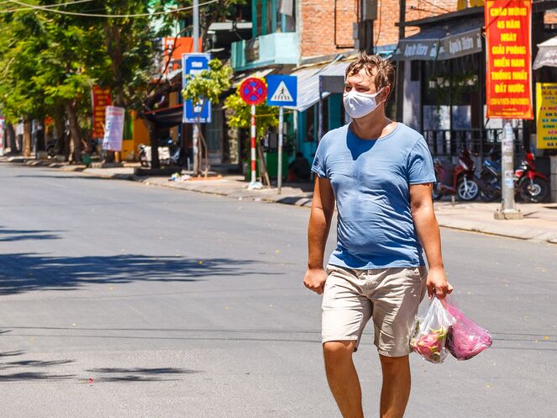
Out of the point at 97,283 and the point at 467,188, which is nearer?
the point at 97,283

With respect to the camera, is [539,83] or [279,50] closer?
[539,83]

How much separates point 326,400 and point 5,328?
490 cm

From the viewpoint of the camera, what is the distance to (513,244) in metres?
23.6

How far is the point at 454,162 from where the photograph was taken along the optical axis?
37.7 meters

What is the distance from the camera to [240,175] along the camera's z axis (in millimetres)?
55060

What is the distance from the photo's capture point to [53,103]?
219ft

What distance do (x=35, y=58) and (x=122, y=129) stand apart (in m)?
5.20

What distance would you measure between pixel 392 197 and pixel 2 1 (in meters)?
65.8

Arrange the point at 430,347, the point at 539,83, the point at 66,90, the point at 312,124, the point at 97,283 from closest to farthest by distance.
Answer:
the point at 430,347
the point at 97,283
the point at 539,83
the point at 312,124
the point at 66,90

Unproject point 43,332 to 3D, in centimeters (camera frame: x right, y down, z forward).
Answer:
(-201, 106, 1299)

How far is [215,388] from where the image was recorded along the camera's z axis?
387 inches

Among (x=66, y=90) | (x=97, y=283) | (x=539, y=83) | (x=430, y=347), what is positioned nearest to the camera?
(x=430, y=347)

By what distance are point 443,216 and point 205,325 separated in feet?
58.5

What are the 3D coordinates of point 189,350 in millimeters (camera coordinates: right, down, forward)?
(-686, 1087, 11707)

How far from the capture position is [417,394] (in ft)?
31.2

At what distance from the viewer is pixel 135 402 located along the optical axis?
9369 mm

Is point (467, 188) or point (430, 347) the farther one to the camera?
point (467, 188)

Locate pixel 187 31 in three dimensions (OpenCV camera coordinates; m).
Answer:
(-4.01, -7.83, 67.26)

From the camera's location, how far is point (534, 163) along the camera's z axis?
3490 cm

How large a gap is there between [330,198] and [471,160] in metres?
28.7

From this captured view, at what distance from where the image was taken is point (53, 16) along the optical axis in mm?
62718

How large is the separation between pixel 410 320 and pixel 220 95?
142ft
